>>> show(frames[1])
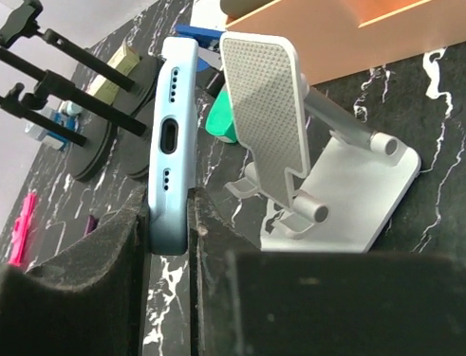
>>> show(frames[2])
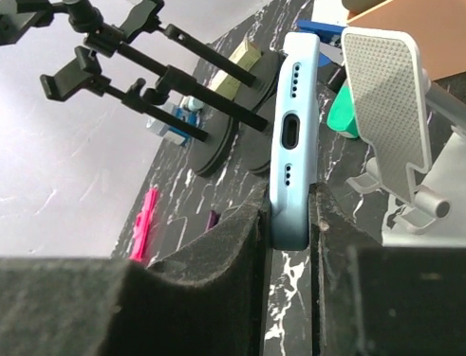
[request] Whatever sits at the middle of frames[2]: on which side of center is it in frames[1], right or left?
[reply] left
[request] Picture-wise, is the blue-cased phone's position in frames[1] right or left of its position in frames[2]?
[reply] left
